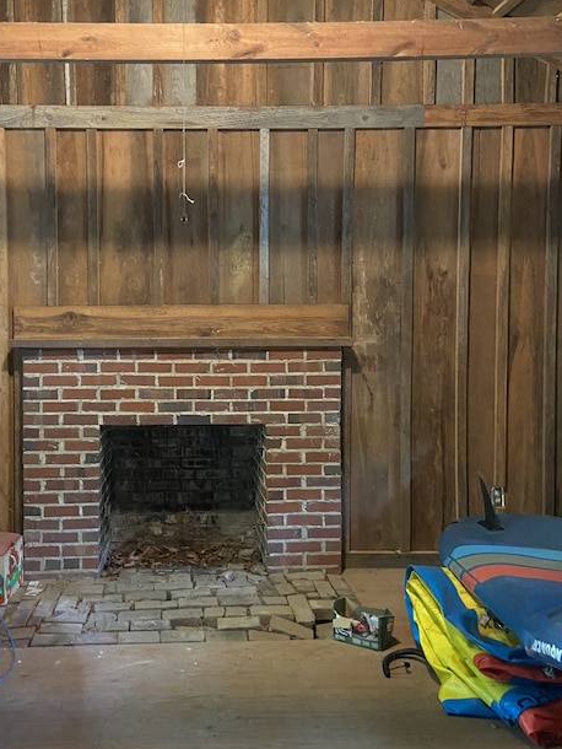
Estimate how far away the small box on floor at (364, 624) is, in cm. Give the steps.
Endpoints: (332, 619), (397, 639)
True size: about 30.8 cm
Size in the image = sqrt((397 - 332)^2 + (639 - 619)^2) = 68 px
Focal length: about 680 px
Depth = focal length * true size / size in the image = 680 * 30.8 / 68 = 308.0 cm
